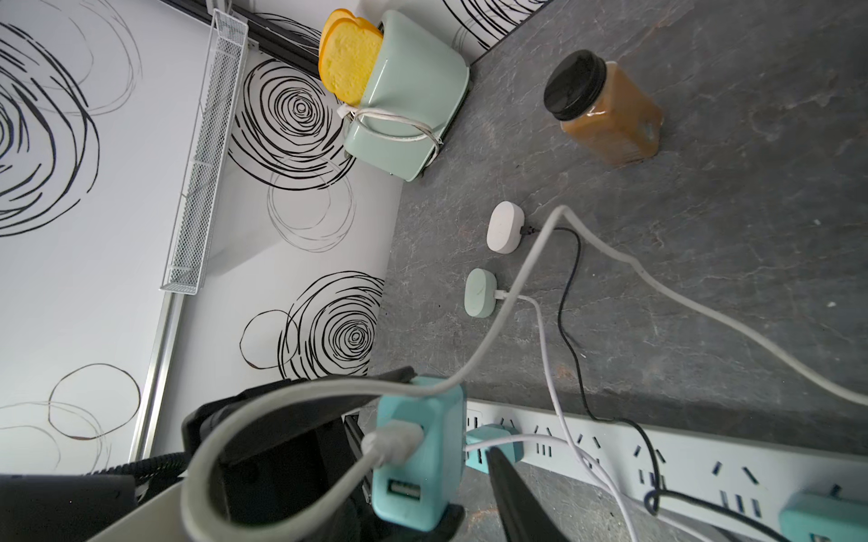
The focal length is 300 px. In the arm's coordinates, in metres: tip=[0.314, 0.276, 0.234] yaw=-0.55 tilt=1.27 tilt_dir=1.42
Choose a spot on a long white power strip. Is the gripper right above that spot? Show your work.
Long white power strip: pixel (705, 450)
Spot straight below the gripper: (666, 473)
Gap right in the picture ≈ 0.025 m
Gap up in the picture ≈ 0.011 m
Picture right, in the arm's axes = (cos(yaw), sin(yaw)) = (cos(-0.55), sin(-0.55)) = (0.853, -0.523)
Picture up, in the arm's axes = (-sin(yaw), cos(yaw)) = (0.523, 0.853)
Move = gap right × picture right + gap up × picture up = 0.025 × (0.853, -0.523) + 0.011 × (0.523, 0.853) = (0.027, -0.004) m
New position = tip + move = (0.314, 0.276) + (0.027, -0.004) = (0.341, 0.272) m
Distance to move = √(0.027² + (-0.004)²) = 0.027 m
Lined up (within 0.02 m)? 0.027 ≥ 0.02, so no
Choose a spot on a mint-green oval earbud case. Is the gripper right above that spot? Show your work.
Mint-green oval earbud case: pixel (481, 293)
Spot straight below the gripper: (666, 473)
Gap right in the picture ≈ -0.144 m
Gap up in the picture ≈ 0.191 m
Picture right, in the arm's axes = (cos(yaw), sin(yaw)) = (cos(-0.55), sin(-0.55)) = (0.853, -0.523)
Picture up, in the arm's axes = (-sin(yaw), cos(yaw)) = (0.523, 0.853)
Move = gap right × picture right + gap up × picture up = -0.144 × (0.853, -0.523) + 0.191 × (0.523, 0.853) = (-0.023, 0.238) m
New position = tip + move = (0.314, 0.276) + (-0.023, 0.238) = (0.291, 0.514) m
Distance to move = √((-0.023)² + 0.238²) = 0.239 m
Lined up (within 0.02 m)? 0.239 ≥ 0.02, so no
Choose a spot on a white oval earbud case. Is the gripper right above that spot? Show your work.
White oval earbud case: pixel (505, 228)
Spot straight below the gripper: (666, 473)
Gap right in the picture ≈ -0.086 m
Gap up in the picture ≈ 0.251 m
Picture right, in the arm's axes = (cos(yaw), sin(yaw)) = (cos(-0.55), sin(-0.55)) = (0.853, -0.523)
Picture up, in the arm's axes = (-sin(yaw), cos(yaw)) = (0.523, 0.853)
Move = gap right × picture right + gap up × picture up = -0.086 × (0.853, -0.523) + 0.251 × (0.523, 0.853) = (0.058, 0.259) m
New position = tip + move = (0.314, 0.276) + (0.058, 0.259) = (0.372, 0.535) m
Distance to move = √(0.058² + 0.259²) = 0.265 m
Lined up (within 0.02 m)? 0.265 ≥ 0.02, so no
